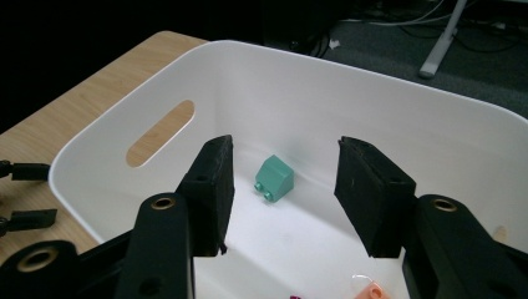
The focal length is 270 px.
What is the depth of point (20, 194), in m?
0.357
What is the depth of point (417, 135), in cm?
19.8
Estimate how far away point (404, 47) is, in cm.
154.8
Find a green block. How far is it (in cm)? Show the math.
Pixel: (274, 178)
Opposite edges: (260, 165), (287, 193)
Span in pixels = sqrt((287 - 260)**2 + (193 - 165)**2) = 39 px
Actual span ~ 4.2 cm
Distance = focal length * actual span / span in pixels = 270 * 4.2 / 39 = 29.1 cm
